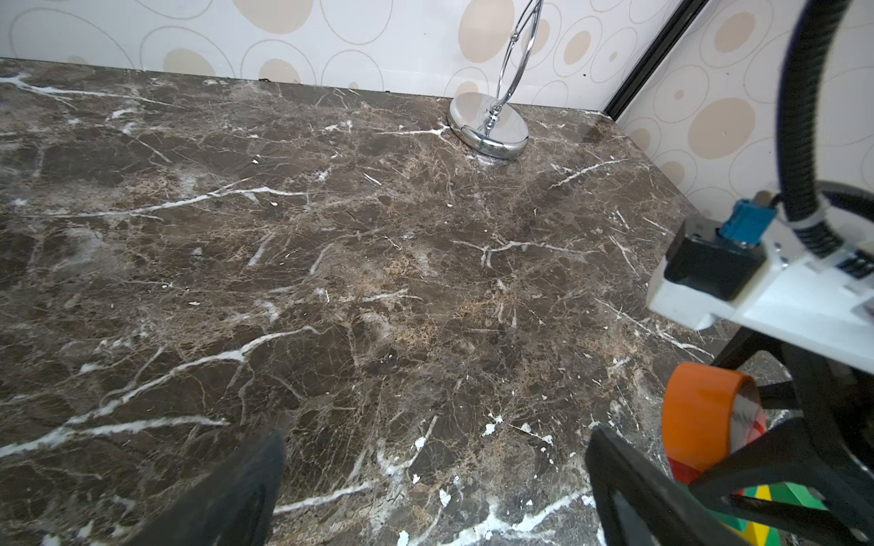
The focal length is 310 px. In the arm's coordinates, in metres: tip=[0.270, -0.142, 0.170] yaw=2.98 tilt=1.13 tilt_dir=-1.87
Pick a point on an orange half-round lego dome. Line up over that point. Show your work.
Orange half-round lego dome: pixel (699, 415)
Going straight down, the gripper lands at: (368, 485)
Error right in the picture ≈ 0.173 m
Error up in the picture ≈ 0.028 m
Picture right, in the arm's axes = (cos(yaw), sin(yaw)) = (cos(2.98), sin(2.98)) = (-0.987, 0.161)
Picture up, in the arm's axes = (-sin(yaw), cos(yaw)) = (-0.161, -0.987)
Move = error right · picture right + error up · picture up = 0.173 · (-0.987, 0.161) + 0.028 · (-0.161, -0.987) = (-0.175, 0.000) m
Goal = tip + move = (0.270, -0.142) + (-0.175, 0.000) = (0.095, -0.142) m
Distance to move = √((-0.175)² + 0.000²) = 0.175 m
Lined up to begin with (within 0.02 m)? 0.175 ≥ 0.02, so no
